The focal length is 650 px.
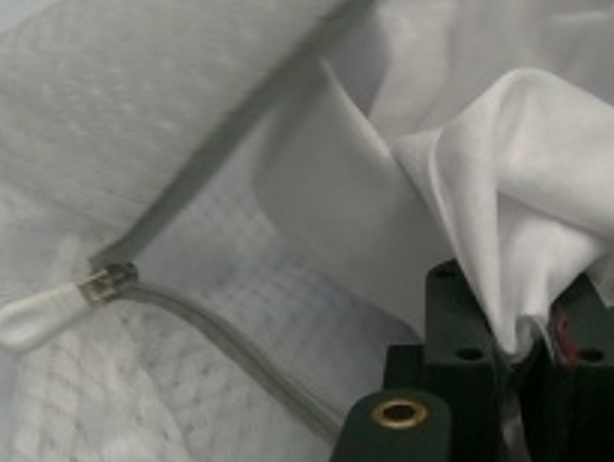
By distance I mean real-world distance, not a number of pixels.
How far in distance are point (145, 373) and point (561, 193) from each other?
10.6 cm

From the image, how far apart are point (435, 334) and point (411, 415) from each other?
0.049 ft

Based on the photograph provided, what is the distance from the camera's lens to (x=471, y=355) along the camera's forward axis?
0.264ft

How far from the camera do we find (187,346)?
16.9 cm

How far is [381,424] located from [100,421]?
91 mm

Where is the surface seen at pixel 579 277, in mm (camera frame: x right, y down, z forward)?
(43, 7, 98)

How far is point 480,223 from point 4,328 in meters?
0.111

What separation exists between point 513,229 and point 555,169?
11mm

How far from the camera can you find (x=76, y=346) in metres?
0.160

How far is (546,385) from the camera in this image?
0.080m

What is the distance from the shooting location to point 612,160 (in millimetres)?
93

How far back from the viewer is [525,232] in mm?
97

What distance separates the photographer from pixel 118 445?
0.452 ft

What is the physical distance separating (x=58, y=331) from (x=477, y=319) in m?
0.109

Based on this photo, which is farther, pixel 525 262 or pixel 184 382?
pixel 184 382

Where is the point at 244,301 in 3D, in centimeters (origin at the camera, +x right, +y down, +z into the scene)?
(-1.6, 1.9, 17.7)

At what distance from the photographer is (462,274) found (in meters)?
0.105

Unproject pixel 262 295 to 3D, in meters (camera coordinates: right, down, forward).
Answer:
(-0.011, 0.017, 0.177)

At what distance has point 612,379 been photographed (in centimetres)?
7.2
